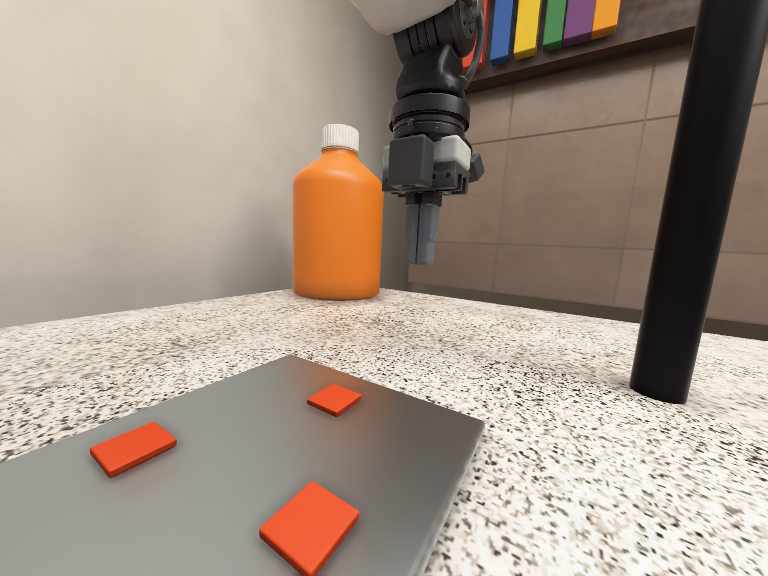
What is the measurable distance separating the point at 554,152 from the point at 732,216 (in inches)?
15.52

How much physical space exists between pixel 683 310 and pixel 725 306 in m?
0.686

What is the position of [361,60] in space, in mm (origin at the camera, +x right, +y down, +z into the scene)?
(-84, -849, 1067)

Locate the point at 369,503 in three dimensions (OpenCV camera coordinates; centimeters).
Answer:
(-0.6, 8.9, 11.8)

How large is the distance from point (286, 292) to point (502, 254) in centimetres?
63.5

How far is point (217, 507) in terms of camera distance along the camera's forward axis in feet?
0.371

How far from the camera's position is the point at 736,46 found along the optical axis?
189mm

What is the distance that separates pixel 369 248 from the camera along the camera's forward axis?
1.857 ft

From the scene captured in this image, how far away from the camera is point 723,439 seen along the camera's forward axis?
0.601 feet

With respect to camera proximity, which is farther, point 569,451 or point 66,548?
point 569,451

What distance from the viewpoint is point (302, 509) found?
11.0 centimetres

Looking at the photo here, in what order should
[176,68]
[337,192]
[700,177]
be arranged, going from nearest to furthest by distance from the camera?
[700,177] → [337,192] → [176,68]

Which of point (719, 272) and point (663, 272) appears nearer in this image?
point (663, 272)

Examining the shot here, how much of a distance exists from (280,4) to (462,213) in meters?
0.758

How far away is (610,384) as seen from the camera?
25.4 centimetres

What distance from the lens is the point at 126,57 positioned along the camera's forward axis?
1.714ft

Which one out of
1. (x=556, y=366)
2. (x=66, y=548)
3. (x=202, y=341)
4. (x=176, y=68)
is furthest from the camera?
(x=176, y=68)

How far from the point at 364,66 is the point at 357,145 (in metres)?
0.740

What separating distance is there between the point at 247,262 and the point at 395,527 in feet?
2.553

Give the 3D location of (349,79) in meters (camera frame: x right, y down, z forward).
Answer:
(-0.124, -0.747, 1.024)

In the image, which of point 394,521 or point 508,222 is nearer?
point 394,521

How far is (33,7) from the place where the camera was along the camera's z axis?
0.430 metres

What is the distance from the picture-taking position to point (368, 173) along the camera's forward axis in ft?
1.815
